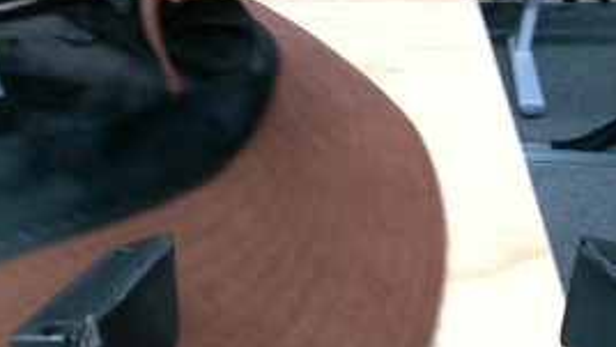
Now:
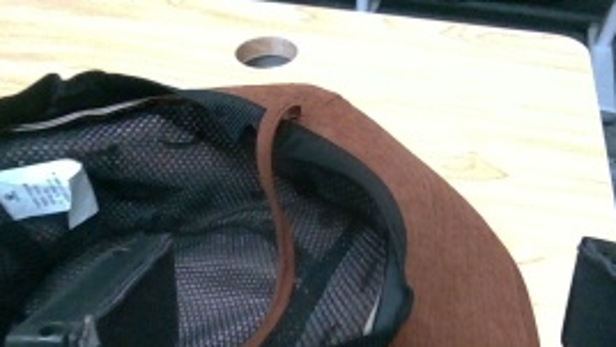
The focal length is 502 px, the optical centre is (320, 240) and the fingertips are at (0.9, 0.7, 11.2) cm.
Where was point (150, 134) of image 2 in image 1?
[50, 31]
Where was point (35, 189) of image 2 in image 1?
out of view
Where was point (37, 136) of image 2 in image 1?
out of view
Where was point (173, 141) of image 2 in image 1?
[74, 39]
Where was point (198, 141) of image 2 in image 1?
[100, 41]
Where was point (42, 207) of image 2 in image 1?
out of view
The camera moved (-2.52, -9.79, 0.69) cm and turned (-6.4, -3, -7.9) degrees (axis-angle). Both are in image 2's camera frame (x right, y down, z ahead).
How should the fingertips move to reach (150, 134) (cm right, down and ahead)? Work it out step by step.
In image 1: (50, 31)
Lens distortion: small
Without the rotation = (50, 31) rotated by (6.4, 3, 7.9) degrees = (104, -67)
Shift in y = -67 − 134 = -201 px
Pixels from centre = -67 − 240 = -307 px
Depth = (focal length × move down − pixels from centre × move ahead) / shift = (502 × (-9.79) − (-307) × 0.69) / (-201) = (-4914.58 − (-211.83)) / (-201) = -4702.75 / (-201) = 23.4 cm
Right of the camera = (x − centre x) × depth / focal length = (150 − 320) × 23.4 / 502 = -7.9 cm
Down from the camera = (y − centre y) × depth / focal length = (134 − 240) × 23.4 / 502 = -4.9 cm
From the fingertips = (right, down, depth) − fingertips = (-7.9, -4.9, 23.4) − (0.9, 0.7, 11.2) = (-8.8, -5.6, 12.2) cm
Would closing now pinch that exact spot? no
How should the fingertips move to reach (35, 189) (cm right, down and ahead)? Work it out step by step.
In image 1: out of view, so can't triangulate
Depth by eye ≈ 22.0 cm
Right of the camera = (x − centre x) × depth / focal length = (35 − 320) × 22.0 / 502 = -12.5 cm
Down from the camera = (y − centre y) × depth / focal length = (189 − 240) × 22.0 / 502 = -2.2 cm
From the fingertips = (right, down, depth) − fingertips = (-12.5, -2.2, 22.0) − (0.9, 0.7, 11.2) = (-13.4, -2.9, 10.8) cm
Would closing now pinch that exact spot? no
